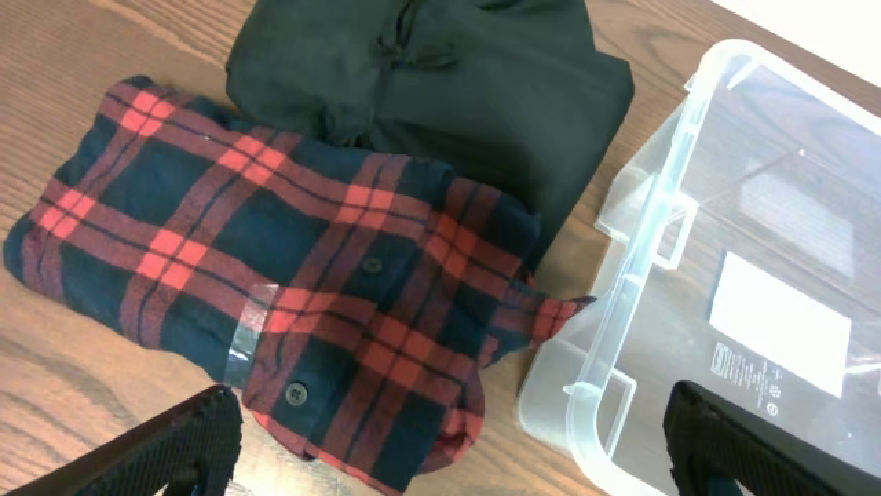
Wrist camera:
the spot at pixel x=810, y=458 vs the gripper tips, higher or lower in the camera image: lower
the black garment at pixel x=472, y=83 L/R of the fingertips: right
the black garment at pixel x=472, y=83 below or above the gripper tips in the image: above
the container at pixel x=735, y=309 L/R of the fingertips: right
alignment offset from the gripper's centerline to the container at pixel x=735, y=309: 24 cm right; 13 cm down
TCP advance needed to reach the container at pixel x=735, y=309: 23 cm
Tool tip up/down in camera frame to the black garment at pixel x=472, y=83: up
